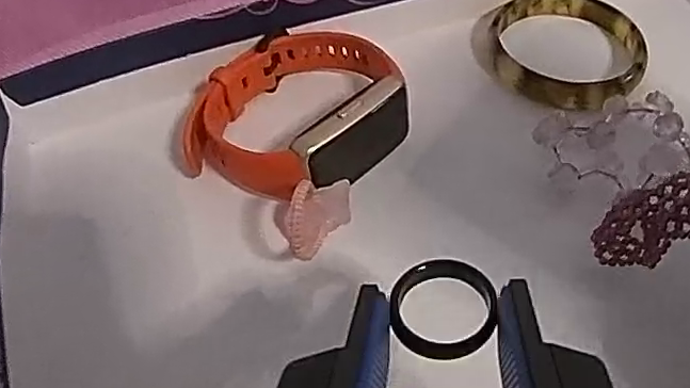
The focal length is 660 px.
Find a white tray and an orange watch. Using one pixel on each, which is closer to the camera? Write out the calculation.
White tray: pixel (141, 302), depth ~ 17.0 cm
Orange watch: pixel (366, 128), depth ~ 19.4 cm
Depths: 17.0 < 19.4
Answer: white tray
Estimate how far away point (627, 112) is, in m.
0.221
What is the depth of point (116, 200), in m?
0.193
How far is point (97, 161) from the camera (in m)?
0.204
